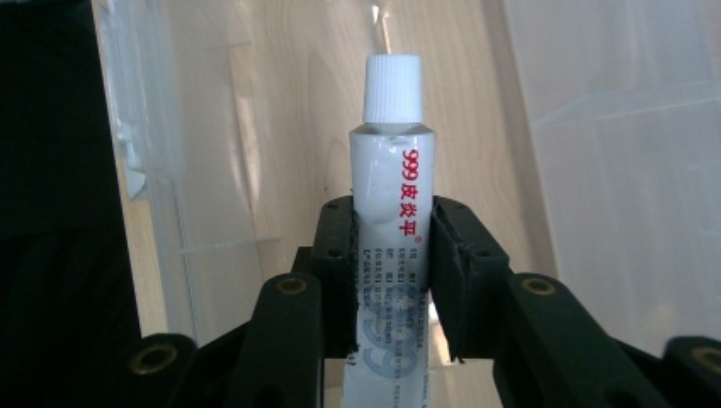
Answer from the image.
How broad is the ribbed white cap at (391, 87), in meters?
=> 0.014m
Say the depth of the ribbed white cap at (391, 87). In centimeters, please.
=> 8.9cm
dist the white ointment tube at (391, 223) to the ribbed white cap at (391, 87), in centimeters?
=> 3.3cm
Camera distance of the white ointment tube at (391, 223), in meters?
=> 0.091m
